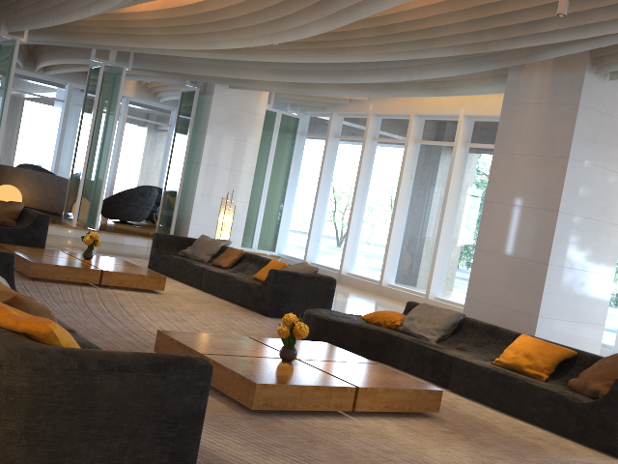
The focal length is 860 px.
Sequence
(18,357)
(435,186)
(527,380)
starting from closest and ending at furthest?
(18,357), (527,380), (435,186)

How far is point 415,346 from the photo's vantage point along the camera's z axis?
797cm

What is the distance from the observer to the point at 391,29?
10.9m

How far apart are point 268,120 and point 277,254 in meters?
3.05

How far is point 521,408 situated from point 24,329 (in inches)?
166

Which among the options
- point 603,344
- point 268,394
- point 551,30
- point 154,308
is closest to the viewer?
point 268,394

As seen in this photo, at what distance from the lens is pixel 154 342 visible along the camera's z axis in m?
7.40

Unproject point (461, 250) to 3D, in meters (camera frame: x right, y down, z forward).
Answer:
(2.66, 0.33, 14.81)

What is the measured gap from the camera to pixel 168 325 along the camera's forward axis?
8.41 meters

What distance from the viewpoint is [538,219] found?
9.93 meters

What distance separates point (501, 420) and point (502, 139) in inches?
193

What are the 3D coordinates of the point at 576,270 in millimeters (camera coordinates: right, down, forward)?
(3192, 454, 9984)

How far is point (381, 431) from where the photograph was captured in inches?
221

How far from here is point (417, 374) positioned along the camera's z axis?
7.90 meters

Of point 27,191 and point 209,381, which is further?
point 27,191

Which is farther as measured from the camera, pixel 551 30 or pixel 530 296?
pixel 530 296

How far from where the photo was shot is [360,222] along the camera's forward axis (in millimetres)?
17389

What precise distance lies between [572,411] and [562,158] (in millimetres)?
4196

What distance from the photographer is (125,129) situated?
81.4 feet

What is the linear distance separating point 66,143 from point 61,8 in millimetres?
10963

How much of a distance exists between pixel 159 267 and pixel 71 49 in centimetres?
758

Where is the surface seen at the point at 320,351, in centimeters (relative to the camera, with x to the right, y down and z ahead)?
(9, 99, 709)
